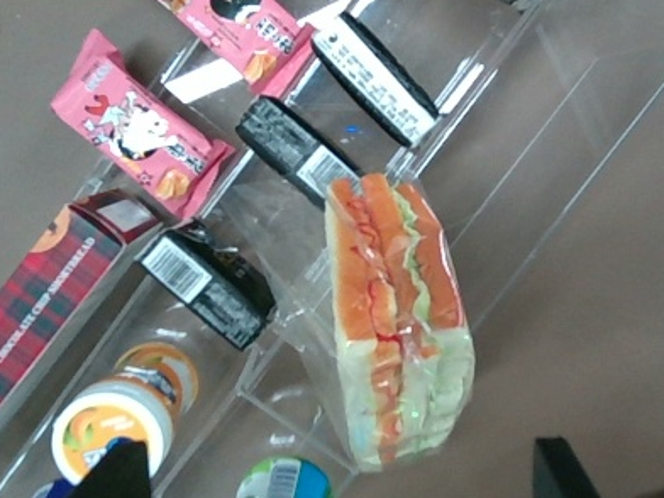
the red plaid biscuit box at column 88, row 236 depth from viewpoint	0.361 m
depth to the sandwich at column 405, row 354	0.229 m
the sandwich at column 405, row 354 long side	0.129 m
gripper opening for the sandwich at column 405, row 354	0.046 m
